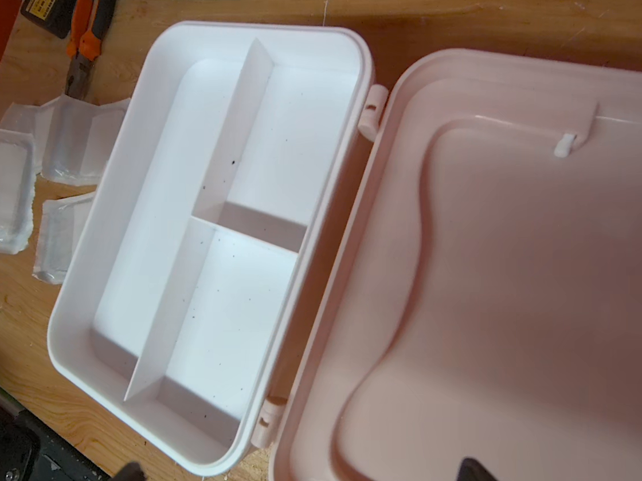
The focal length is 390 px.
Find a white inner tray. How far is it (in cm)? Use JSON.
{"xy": [186, 274], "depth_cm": 22.9}
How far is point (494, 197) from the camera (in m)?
0.180
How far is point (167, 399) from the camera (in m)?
0.227
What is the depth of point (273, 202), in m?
0.224
